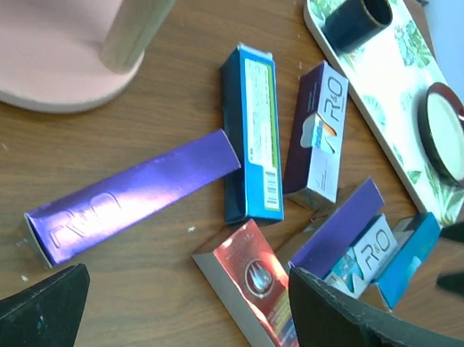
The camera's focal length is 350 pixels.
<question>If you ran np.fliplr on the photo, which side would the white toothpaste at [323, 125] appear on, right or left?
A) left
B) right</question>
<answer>A)</answer>
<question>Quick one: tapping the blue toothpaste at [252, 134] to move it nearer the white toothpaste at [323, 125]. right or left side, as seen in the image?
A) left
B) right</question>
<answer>A)</answer>
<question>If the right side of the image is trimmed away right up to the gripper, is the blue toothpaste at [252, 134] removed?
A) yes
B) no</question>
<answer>A)</answer>
